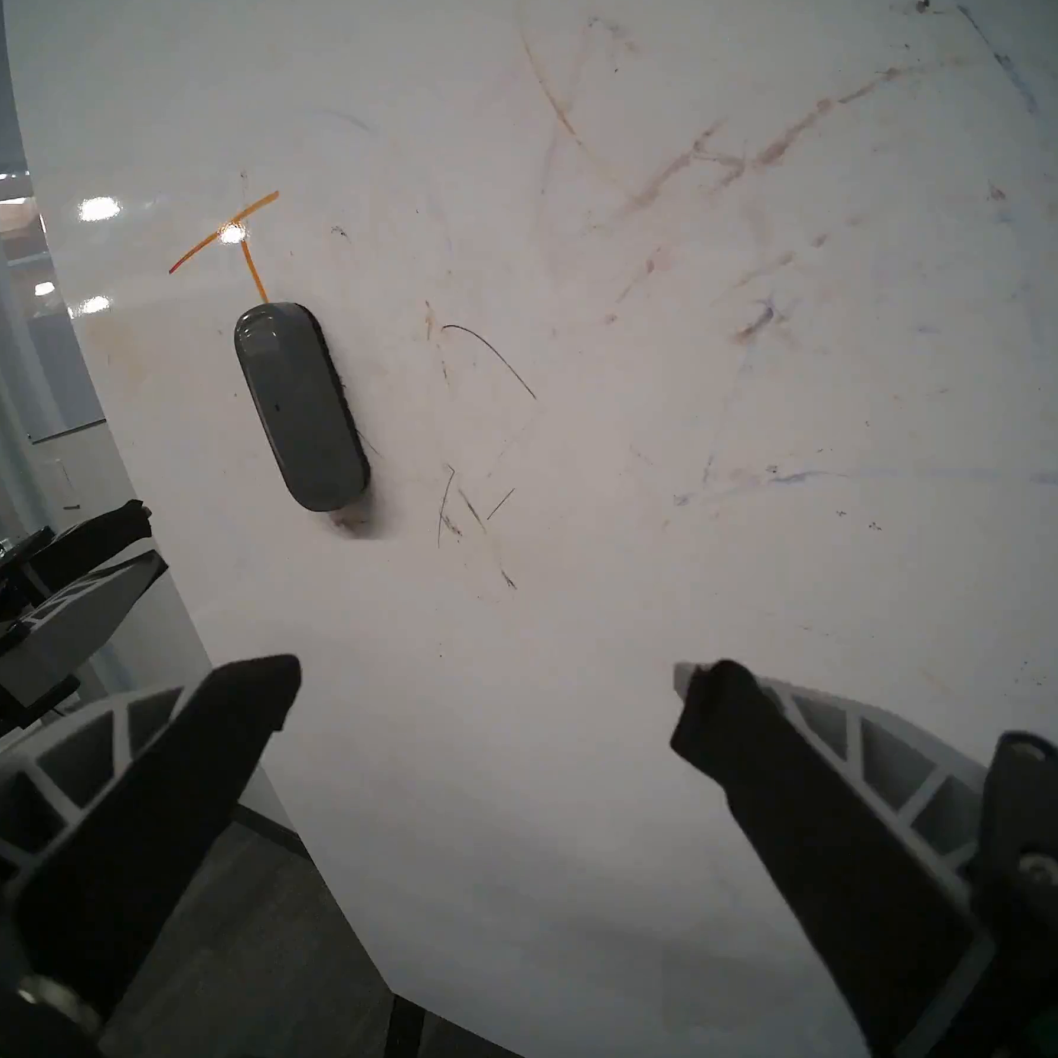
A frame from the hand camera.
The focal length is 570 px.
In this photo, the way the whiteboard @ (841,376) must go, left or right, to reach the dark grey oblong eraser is left.
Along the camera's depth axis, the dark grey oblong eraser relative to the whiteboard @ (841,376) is farther.
